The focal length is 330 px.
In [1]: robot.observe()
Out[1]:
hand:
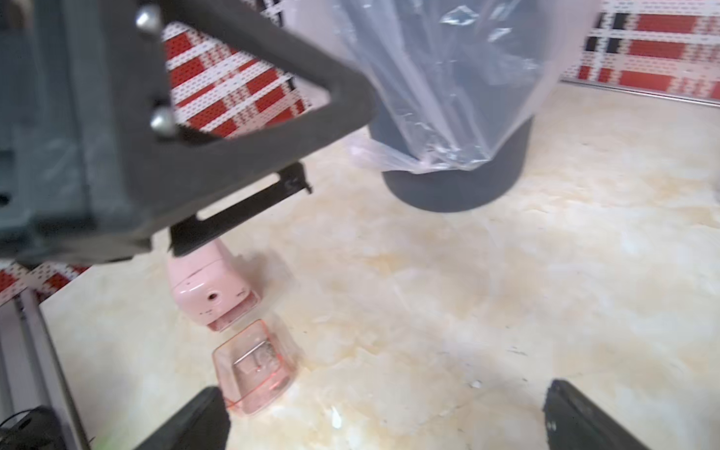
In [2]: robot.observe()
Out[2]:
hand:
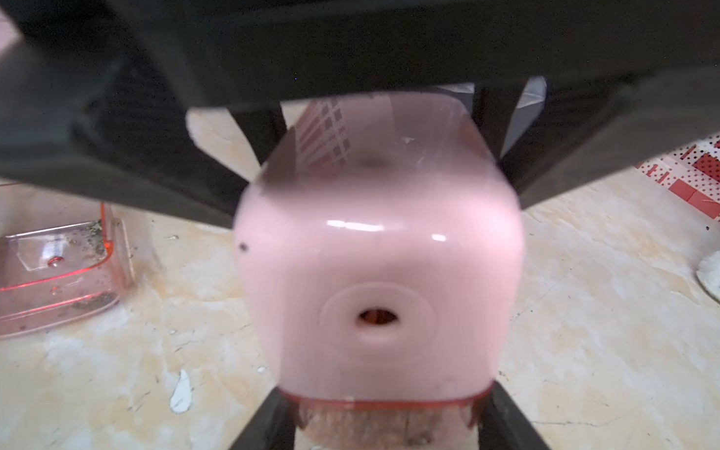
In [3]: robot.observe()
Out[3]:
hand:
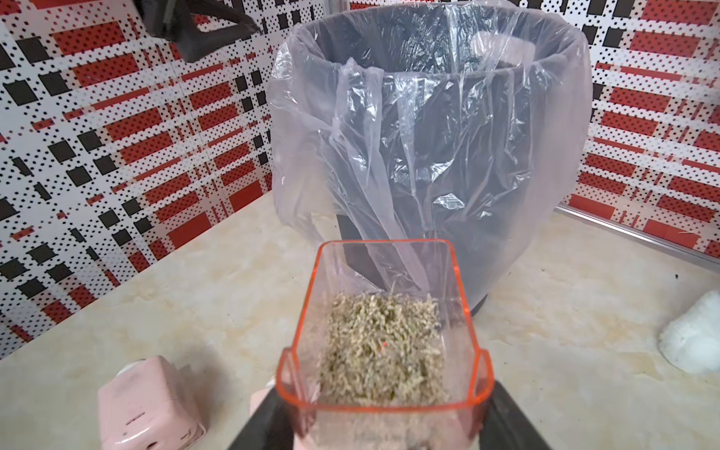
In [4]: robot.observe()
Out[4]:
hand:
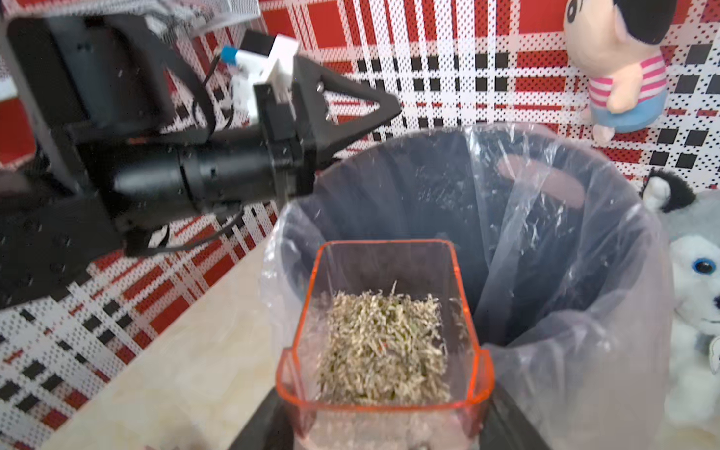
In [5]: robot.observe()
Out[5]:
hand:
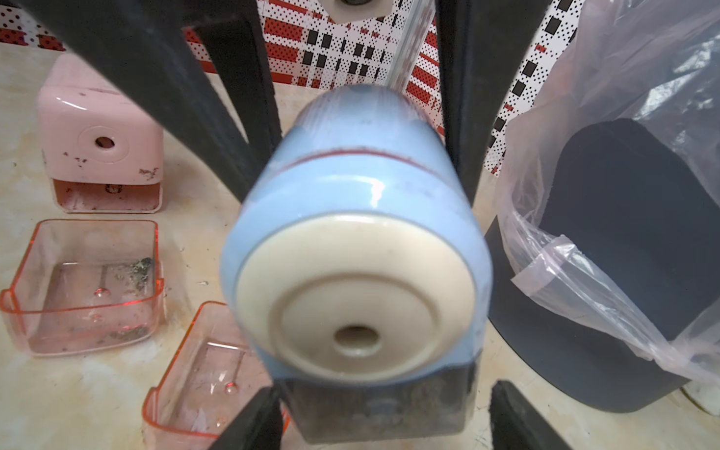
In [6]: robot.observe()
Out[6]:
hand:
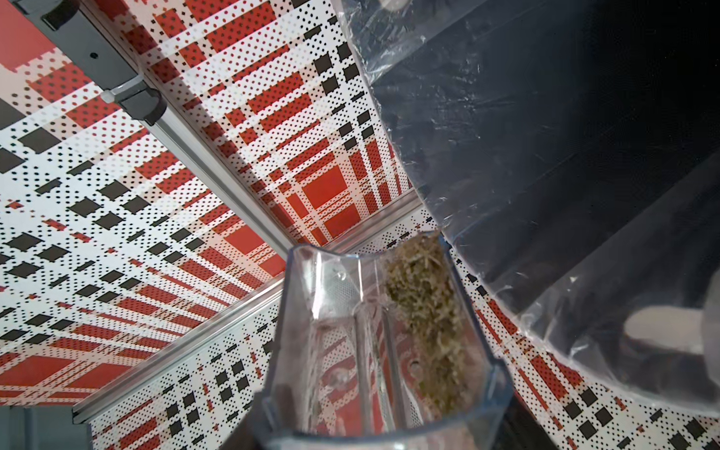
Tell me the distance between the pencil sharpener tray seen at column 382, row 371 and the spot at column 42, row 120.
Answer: 377mm
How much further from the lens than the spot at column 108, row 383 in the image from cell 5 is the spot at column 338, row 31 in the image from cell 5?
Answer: 448mm
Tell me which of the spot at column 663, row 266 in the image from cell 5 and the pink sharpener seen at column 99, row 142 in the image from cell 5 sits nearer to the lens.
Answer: the spot at column 663, row 266 in the image from cell 5
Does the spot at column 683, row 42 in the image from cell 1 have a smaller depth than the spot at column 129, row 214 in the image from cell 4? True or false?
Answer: false
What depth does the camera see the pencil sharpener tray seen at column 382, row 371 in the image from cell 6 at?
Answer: 108mm
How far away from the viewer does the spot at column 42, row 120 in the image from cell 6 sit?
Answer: 313mm
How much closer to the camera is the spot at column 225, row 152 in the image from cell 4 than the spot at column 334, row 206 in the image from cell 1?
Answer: 216mm
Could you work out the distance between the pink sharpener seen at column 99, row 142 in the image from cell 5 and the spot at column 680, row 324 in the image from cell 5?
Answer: 339mm
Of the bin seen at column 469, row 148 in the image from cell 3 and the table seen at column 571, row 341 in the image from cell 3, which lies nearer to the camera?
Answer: the bin
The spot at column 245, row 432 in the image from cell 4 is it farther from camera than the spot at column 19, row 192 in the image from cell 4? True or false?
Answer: false
